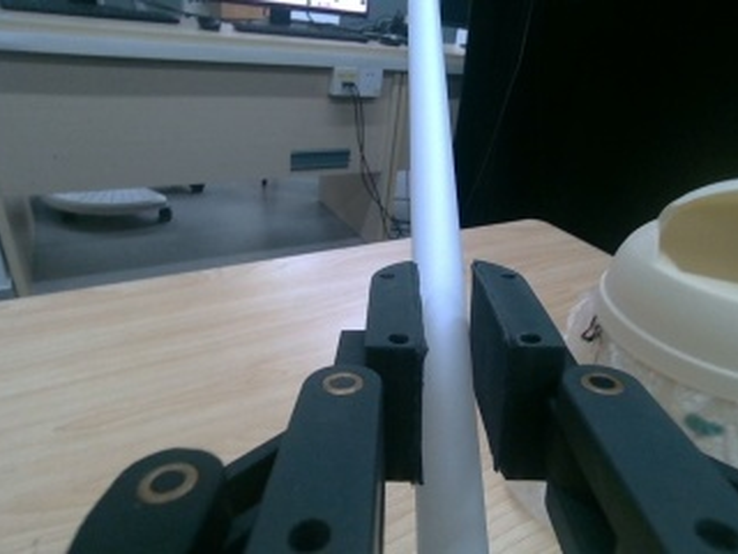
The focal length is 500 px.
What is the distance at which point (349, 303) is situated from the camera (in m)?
0.500

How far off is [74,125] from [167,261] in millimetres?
529

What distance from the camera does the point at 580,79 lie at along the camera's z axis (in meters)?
1.314

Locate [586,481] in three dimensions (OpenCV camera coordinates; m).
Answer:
(0.029, 0.027, 0.065)

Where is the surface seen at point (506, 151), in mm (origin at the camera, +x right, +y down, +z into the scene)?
(423, -386, 1520)

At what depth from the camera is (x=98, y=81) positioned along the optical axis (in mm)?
1265

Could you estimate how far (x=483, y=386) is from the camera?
0.282 feet

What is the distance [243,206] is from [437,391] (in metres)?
2.175

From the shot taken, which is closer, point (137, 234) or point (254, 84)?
point (254, 84)

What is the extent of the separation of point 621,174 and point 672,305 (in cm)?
115.5

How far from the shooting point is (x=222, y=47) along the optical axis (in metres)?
1.339

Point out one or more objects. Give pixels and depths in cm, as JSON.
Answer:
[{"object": "stick", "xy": [434, 229], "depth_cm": 11.0}]

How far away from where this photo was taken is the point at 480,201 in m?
1.587

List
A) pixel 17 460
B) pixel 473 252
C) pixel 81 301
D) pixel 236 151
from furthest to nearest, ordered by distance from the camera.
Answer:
pixel 236 151 > pixel 473 252 > pixel 81 301 > pixel 17 460

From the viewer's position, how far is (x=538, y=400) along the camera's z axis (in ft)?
0.246

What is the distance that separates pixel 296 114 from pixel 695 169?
108.9cm

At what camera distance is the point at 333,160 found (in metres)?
1.679

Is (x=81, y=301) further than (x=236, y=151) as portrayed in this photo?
No
